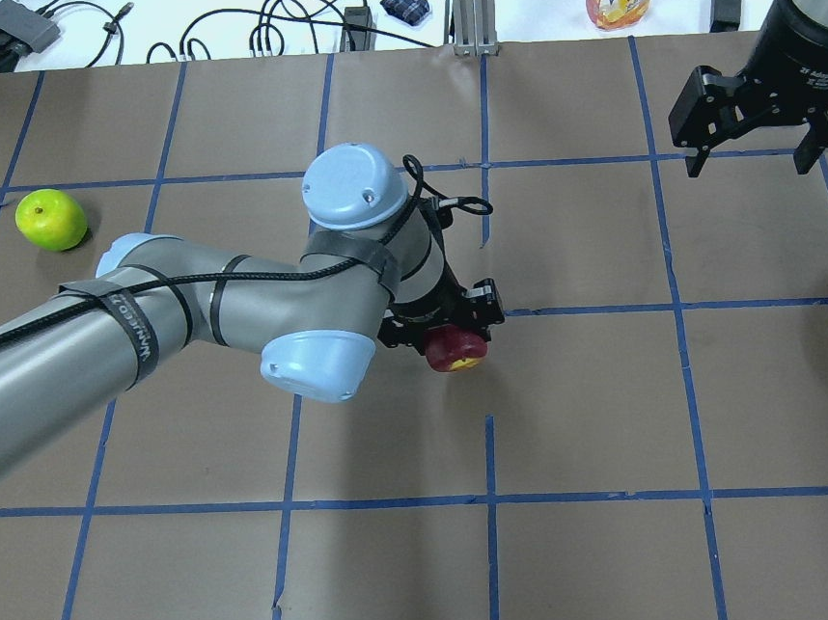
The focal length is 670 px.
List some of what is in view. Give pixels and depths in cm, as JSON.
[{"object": "green apple", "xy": [49, 219], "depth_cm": 90.6}, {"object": "orange juice bottle", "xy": [612, 3], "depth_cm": 114.4}, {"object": "black power adapter", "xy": [724, 16], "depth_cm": 112.9}, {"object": "aluminium frame post", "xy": [470, 12], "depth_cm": 99.2}, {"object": "black power brick", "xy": [359, 31], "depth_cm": 117.8}, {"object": "black cable bundle", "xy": [310, 16], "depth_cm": 121.4}]
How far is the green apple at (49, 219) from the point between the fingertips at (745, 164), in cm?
86.7
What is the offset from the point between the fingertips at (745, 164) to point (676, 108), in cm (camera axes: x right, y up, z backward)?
-7.7, 2.7, 6.2
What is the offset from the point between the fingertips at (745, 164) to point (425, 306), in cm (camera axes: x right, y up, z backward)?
-27.6, -11.8, -7.4
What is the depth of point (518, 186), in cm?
96.0
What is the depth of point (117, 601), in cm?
76.5
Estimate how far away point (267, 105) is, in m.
1.047
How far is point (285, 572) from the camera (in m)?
0.764
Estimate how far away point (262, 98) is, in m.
1.058
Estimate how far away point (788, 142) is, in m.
0.964
